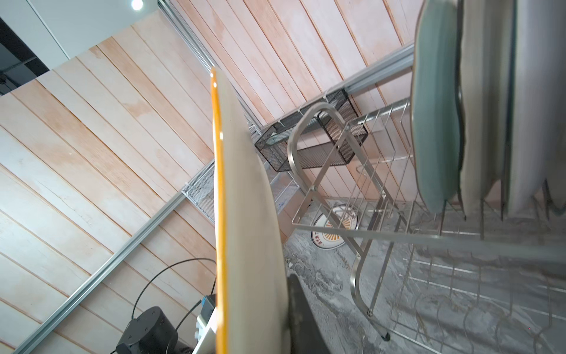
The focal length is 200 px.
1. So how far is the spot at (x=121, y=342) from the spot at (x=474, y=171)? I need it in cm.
approx. 47.2 cm
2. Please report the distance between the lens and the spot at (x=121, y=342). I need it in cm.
approx. 30.2 cm
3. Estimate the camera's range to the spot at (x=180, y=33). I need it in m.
approx. 0.730 m
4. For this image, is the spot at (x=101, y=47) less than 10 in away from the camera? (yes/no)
no
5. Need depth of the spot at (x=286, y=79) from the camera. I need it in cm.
approx. 62.2 cm
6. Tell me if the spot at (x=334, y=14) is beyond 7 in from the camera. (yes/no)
yes
